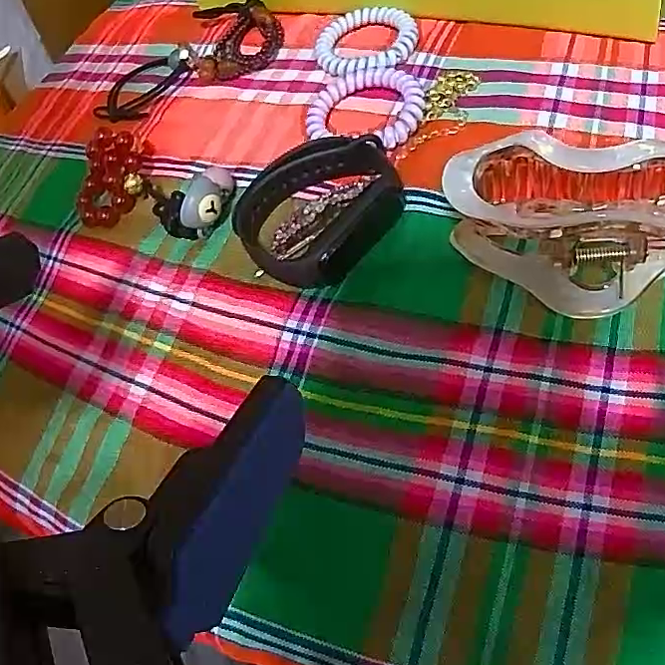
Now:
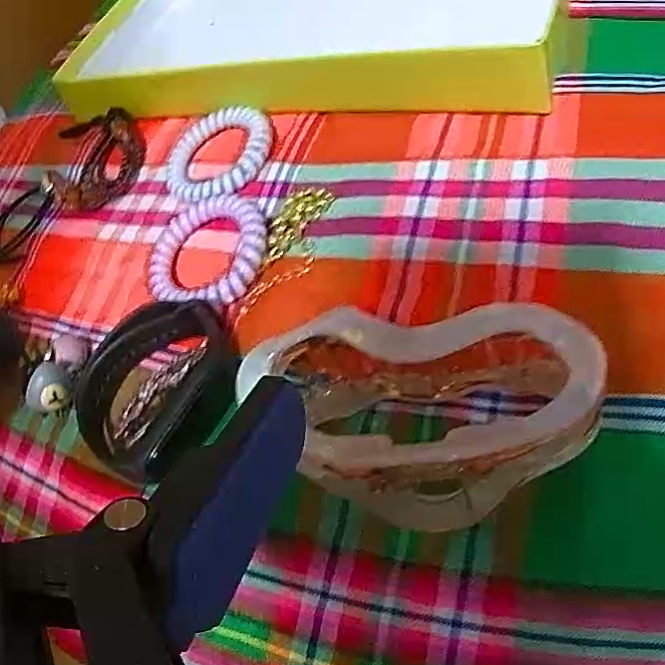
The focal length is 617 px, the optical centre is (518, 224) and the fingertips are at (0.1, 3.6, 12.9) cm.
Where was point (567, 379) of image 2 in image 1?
out of view
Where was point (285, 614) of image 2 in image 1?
[450, 388]
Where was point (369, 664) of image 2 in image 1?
[530, 425]
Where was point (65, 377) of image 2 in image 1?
[220, 195]
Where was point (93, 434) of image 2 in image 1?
[250, 242]
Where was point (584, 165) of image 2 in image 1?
out of view
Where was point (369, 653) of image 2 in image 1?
[530, 415]
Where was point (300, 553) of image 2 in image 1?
[465, 337]
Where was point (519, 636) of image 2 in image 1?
[659, 398]
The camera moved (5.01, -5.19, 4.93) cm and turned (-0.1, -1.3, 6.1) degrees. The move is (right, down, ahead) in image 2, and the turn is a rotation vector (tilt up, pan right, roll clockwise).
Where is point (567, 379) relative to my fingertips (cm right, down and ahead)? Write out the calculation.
Match in image 1: out of view, so can't triangulate
Depth by eye ≈ 13.6 cm
Right of the camera = (x - centre x) * depth / focal length = (567 - 518) * 13.6 / 617 = 1.1 cm
Down from the camera = (y - centre y) * depth / focal length = (379 - 224) * 13.6 / 617 = 3.4 cm
Offset = (right, down, depth) - fingertips = (1.1, 3.4, 13.6) - (0.1, 3.6, 12.9) = (1.0, -0.2, 0.7) cm
Between the fingers? maybe
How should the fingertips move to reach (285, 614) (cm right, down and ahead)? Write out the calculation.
Match in image 1: (450, 388)
Lens distortion: too large to triangulate
Depth by eye ≈ 13.0 cm
Right of the camera ≈ -6.1 cm
Down from the camera ≈ 10.3 cm
Offset = (right, down, depth) - fingertips = (-6.1, 10.3, 13.0) - (0.1, 3.6, 12.9) = (-6.2, 6.7, 0.1) cm
Between the fingers? no
